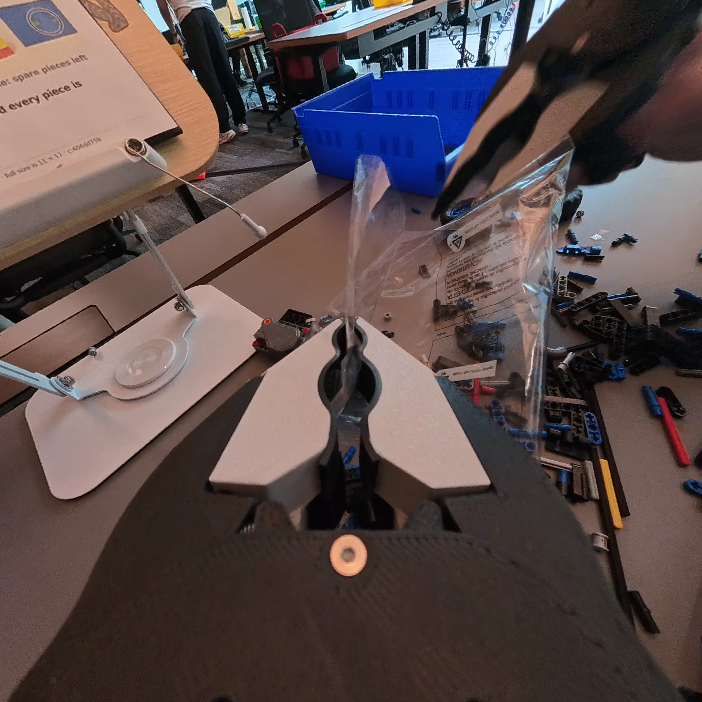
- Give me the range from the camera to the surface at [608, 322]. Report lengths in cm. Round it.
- 25 cm
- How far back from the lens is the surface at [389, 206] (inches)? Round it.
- 6 in
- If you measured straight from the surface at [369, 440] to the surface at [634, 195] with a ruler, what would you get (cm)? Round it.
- 50 cm
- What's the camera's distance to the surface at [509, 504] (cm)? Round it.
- 6 cm
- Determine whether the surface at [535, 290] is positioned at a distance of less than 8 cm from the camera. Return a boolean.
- false
